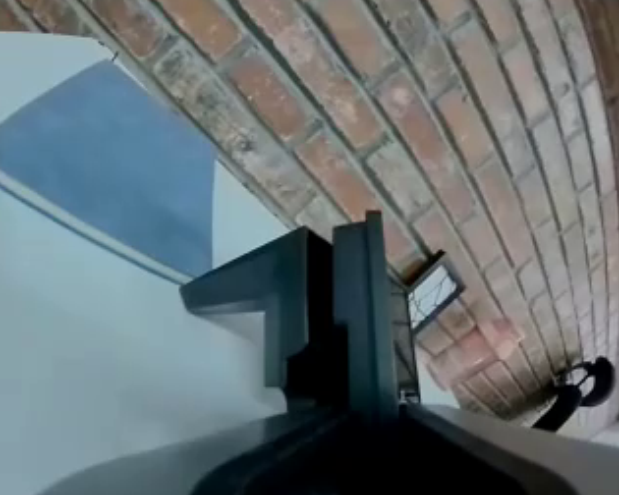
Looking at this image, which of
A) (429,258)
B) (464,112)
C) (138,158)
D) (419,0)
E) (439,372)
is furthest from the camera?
(439,372)

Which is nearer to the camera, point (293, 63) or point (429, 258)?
point (293, 63)

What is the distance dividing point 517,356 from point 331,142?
717 millimetres

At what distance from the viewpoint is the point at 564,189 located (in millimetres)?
394

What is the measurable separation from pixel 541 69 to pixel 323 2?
0.311 meters

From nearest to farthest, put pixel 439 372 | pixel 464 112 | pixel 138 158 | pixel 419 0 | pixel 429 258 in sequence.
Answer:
pixel 138 158 < pixel 419 0 < pixel 464 112 < pixel 429 258 < pixel 439 372

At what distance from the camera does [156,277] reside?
165 millimetres

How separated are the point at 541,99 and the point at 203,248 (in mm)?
474

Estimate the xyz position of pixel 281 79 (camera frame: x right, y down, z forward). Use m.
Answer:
(-0.036, -0.189, 0.315)

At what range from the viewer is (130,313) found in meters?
0.141

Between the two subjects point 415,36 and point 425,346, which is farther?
point 425,346

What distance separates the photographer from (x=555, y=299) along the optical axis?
532mm

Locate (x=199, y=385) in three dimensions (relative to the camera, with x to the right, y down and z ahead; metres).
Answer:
(-0.060, 0.072, 0.148)

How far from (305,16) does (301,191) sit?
8.12 inches

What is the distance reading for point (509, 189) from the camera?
0.394 metres

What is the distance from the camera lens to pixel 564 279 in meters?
0.504

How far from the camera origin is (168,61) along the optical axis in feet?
0.972

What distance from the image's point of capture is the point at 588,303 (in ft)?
1.822

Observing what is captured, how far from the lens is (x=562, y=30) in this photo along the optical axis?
0.268m

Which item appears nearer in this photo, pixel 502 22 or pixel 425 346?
pixel 502 22

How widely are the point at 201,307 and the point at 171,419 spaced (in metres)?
0.060

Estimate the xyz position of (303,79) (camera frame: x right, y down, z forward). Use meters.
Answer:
(-0.012, -0.191, 0.315)

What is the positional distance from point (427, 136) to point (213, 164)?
0.262 metres
